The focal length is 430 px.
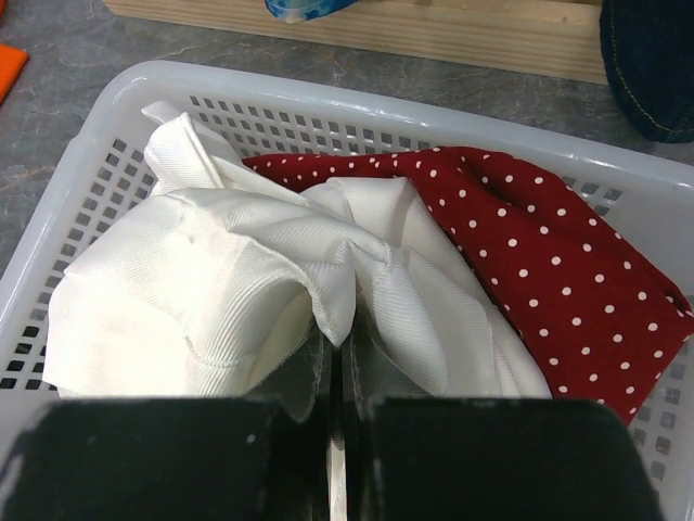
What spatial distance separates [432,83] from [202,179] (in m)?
0.225

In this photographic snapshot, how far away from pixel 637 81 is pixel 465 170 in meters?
0.130

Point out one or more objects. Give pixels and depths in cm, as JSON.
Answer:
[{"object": "basket", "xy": [98, 141], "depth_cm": 25.6}, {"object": "white skirt", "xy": [217, 294], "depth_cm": 12.5}]

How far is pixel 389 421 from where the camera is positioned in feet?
0.111

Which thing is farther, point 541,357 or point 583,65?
point 583,65

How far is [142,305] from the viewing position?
142mm

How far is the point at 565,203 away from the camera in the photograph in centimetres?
17.5

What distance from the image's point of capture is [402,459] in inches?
1.25

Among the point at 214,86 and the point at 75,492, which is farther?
the point at 214,86

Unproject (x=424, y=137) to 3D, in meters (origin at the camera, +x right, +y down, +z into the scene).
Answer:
(0.041, -0.063, 0.216)

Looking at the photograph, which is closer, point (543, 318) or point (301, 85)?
point (543, 318)

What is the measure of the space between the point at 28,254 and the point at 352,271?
0.724 ft

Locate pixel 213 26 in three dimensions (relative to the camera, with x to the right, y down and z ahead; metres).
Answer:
(-0.123, -0.219, 0.392)

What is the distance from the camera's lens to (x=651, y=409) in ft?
0.595

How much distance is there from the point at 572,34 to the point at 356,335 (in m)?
0.282

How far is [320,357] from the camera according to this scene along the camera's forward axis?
0.100 metres

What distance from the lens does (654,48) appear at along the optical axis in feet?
0.706

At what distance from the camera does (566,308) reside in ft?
0.541
